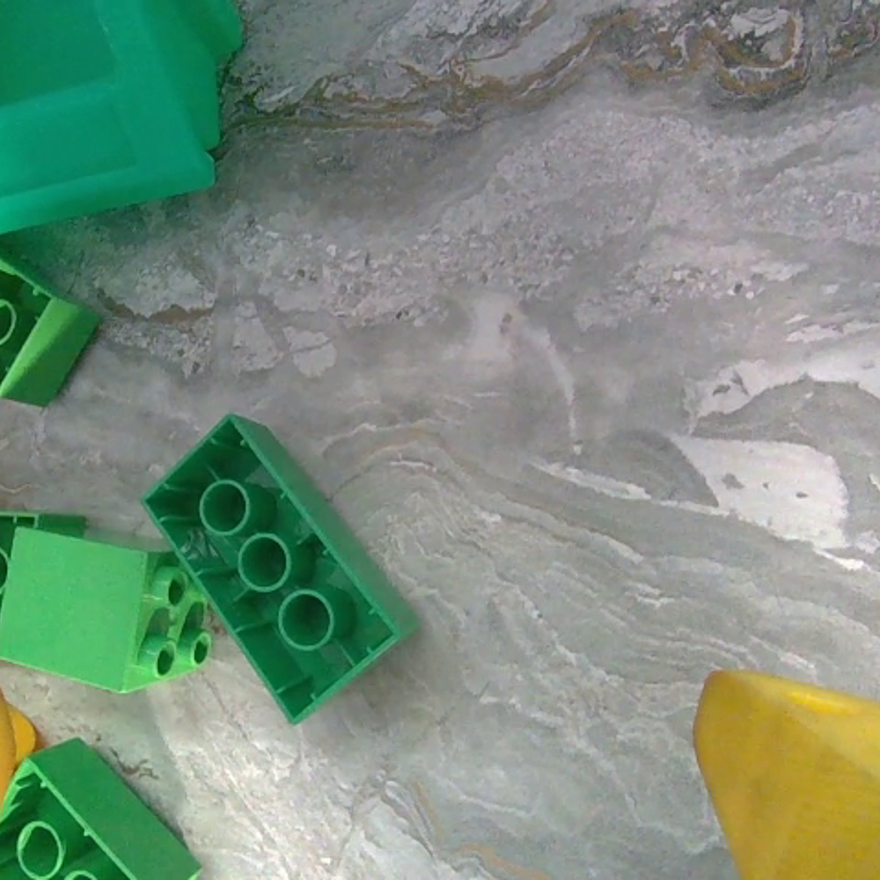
between the green brick at (17, 334) and the small green block at (107, 615), the one closer to the fingertips is the small green block.
If the green brick at (17, 334) were picked up and set down at the green lego at (310, 605), it would have traveled across the image to the right.
Considering only the image's vertical axis, the way the green brick at (17, 334) lies from the green lego at (310, 605) is up.
